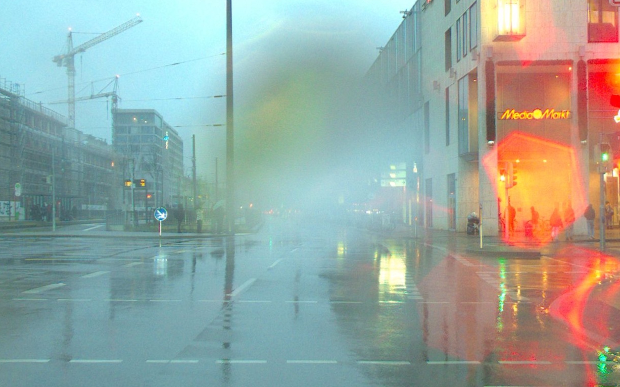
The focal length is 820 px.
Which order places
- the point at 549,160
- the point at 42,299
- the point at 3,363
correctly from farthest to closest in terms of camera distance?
1. the point at 549,160
2. the point at 42,299
3. the point at 3,363

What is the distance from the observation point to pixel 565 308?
12.2 metres

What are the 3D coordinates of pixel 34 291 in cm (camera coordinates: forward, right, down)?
(1393, -467, 158)

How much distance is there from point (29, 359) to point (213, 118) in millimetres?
32254

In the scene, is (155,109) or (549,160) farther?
(549,160)

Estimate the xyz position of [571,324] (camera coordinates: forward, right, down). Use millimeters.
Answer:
(10896, 3529, 1685)

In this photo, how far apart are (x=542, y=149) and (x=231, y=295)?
38011 millimetres

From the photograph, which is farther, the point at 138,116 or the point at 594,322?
the point at 138,116

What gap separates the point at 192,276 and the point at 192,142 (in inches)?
243

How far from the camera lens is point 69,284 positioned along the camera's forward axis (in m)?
15.0

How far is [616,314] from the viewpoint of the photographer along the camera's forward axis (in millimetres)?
11131

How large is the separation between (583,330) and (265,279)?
25.0 feet

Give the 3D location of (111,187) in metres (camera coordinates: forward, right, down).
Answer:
(38.93, -9.40, -0.25)

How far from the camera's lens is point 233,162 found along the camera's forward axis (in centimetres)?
4576

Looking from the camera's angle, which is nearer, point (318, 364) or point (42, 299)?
point (318, 364)

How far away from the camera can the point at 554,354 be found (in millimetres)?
8488

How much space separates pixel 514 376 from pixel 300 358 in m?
2.04

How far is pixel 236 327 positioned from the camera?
1005 cm

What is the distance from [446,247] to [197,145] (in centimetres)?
2285

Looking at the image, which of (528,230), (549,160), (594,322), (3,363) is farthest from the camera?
(549,160)

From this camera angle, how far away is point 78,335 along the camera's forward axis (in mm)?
9466

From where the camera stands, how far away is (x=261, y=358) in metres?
8.12

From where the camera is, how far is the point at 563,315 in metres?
11.3
